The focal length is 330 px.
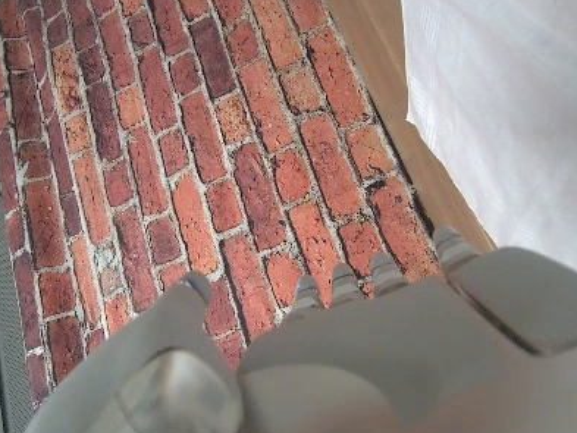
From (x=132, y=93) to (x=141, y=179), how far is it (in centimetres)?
18.7

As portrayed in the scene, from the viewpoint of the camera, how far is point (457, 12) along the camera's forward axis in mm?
235

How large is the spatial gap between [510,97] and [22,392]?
181.9 cm

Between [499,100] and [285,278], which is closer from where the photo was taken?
[499,100]

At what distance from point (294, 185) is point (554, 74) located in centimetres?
44.2

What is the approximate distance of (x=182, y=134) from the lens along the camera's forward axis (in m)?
0.671

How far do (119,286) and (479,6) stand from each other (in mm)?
686

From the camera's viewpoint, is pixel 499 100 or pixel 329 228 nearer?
pixel 499 100

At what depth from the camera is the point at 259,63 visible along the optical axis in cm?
65.7

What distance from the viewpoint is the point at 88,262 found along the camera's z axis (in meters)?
0.682

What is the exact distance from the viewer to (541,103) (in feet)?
0.626

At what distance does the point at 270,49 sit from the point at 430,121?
16.11 inches

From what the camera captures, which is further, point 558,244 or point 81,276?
point 81,276

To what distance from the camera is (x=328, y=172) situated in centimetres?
58.5

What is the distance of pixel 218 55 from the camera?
68.3cm

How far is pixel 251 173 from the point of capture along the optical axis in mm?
619

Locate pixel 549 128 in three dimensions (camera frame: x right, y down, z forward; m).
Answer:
(0.154, -0.048, 0.192)

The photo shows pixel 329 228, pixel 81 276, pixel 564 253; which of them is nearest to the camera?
pixel 564 253

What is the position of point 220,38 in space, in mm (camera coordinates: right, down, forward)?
(-141, -341, 689)

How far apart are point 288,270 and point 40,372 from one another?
53.7 centimetres

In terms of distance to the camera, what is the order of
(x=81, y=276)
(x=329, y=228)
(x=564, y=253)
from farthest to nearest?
(x=81, y=276) > (x=329, y=228) > (x=564, y=253)

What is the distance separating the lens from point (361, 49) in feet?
1.721

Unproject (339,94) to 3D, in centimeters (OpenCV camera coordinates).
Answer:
(9.5, -20.6, 60.4)
